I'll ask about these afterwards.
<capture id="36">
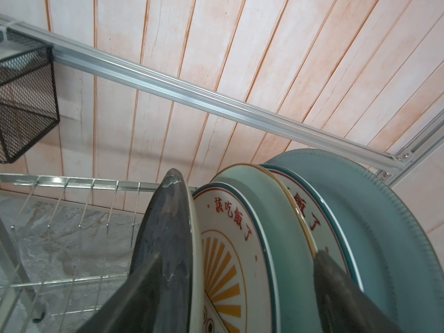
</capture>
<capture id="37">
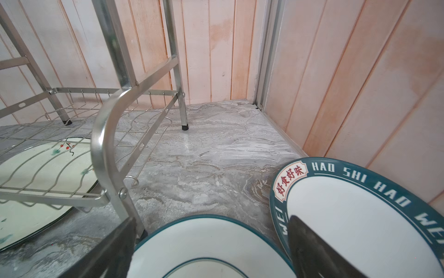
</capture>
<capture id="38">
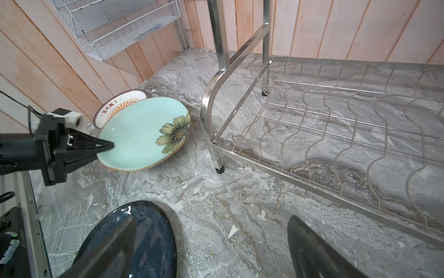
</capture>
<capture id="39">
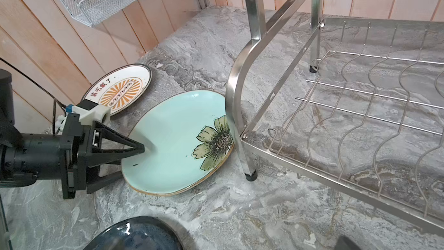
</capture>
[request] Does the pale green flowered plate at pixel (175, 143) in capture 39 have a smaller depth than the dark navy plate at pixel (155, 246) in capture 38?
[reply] No
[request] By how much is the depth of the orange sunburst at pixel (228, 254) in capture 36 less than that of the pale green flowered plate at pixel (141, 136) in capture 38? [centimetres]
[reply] 19.8 cm
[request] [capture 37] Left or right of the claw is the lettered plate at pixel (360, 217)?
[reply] Right
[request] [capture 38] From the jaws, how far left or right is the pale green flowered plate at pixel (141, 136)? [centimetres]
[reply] Left by 15.6 cm
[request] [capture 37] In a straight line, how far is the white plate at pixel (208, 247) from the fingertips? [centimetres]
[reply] ~9.9 cm
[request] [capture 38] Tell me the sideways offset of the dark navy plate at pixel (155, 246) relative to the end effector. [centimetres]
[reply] Left by 7.9 cm
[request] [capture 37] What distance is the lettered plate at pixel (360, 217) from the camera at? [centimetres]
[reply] ~19.8 cm
